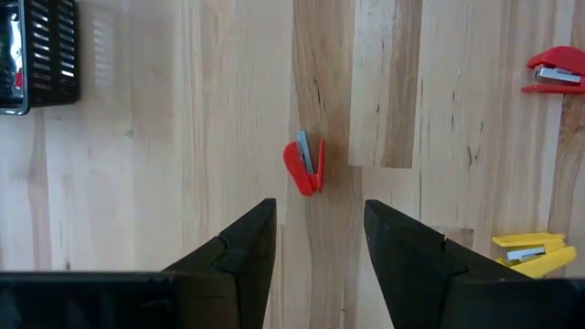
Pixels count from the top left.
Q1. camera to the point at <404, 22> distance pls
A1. 7.8in

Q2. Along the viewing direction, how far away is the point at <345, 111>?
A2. 8.3in

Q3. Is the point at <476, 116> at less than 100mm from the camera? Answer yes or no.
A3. no

